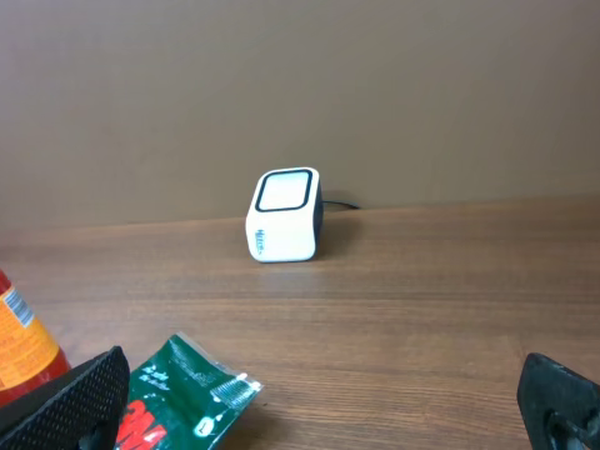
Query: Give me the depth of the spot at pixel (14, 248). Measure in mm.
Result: 760 millimetres
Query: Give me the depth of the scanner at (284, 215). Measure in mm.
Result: 519 millimetres
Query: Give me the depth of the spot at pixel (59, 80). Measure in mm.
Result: 665 millimetres
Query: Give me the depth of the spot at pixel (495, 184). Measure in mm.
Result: 577 millimetres
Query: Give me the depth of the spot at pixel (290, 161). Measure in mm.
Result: 638 millimetres
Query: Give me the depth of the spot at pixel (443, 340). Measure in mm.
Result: 356 millimetres
